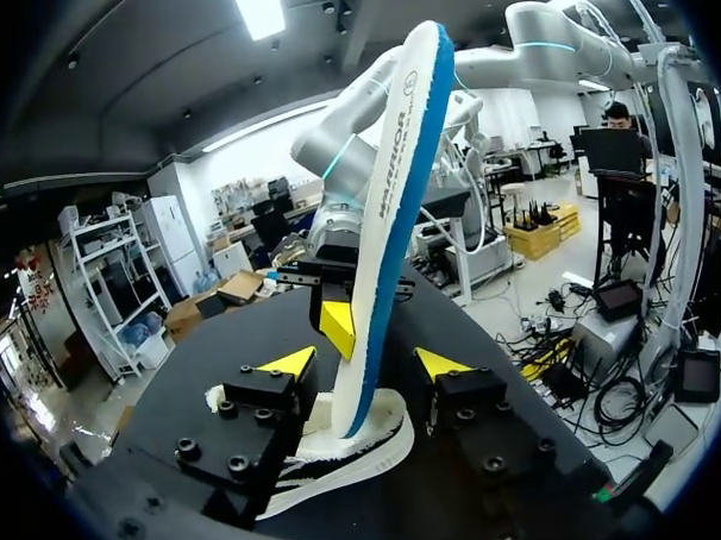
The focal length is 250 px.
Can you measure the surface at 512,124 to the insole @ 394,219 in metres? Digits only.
6.66
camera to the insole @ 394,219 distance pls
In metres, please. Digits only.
0.09
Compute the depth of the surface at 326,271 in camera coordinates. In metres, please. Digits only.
0.22
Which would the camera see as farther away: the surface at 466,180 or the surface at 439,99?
surface at 466,180
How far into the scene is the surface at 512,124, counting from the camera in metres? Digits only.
4.47
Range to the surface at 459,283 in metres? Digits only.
1.73
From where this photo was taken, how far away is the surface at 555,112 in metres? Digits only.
4.10
